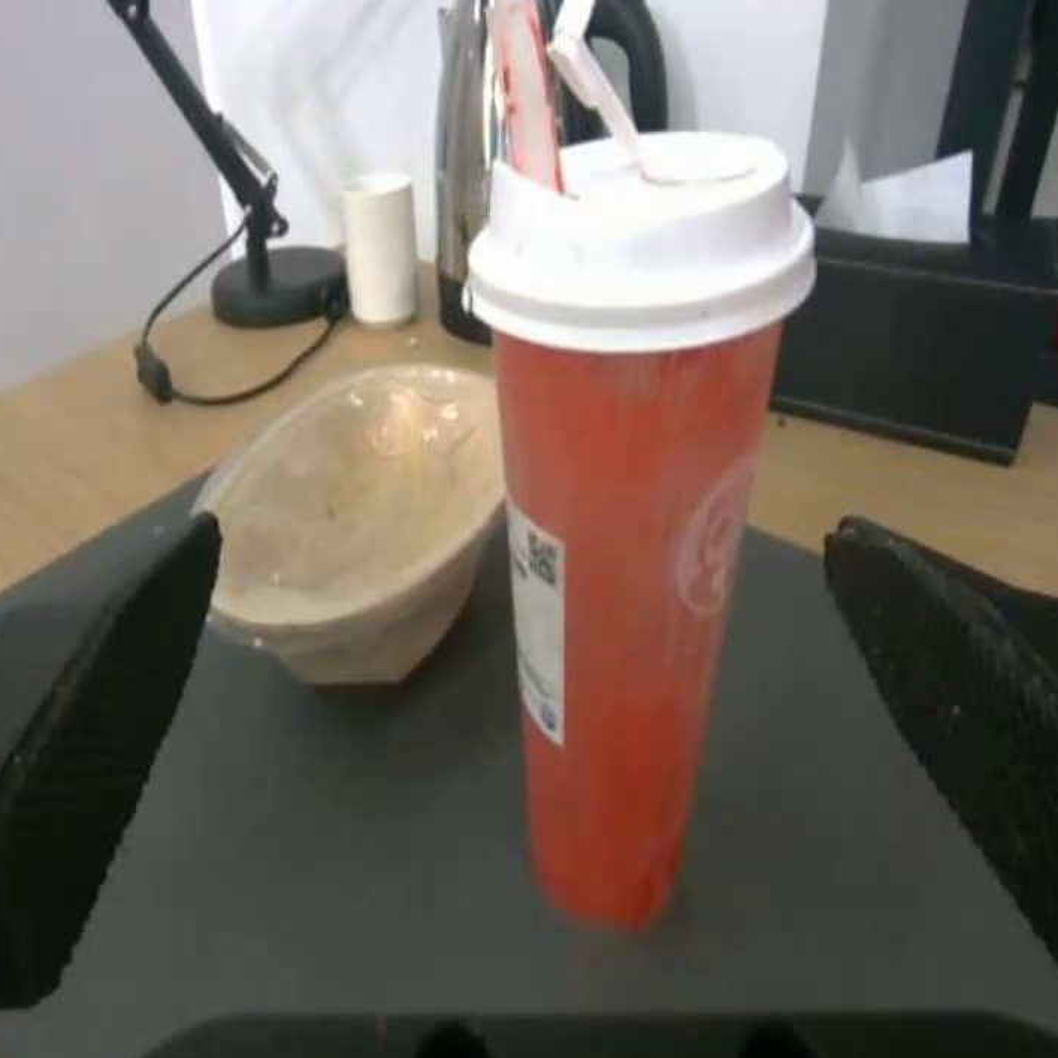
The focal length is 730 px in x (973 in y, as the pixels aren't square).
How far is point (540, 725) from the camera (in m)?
0.235
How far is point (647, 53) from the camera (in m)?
0.567
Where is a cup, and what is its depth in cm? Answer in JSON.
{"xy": [381, 248], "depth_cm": 67.4}
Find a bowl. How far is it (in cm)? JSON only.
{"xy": [362, 510], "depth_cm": 42.5}
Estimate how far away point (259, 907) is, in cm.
27.8
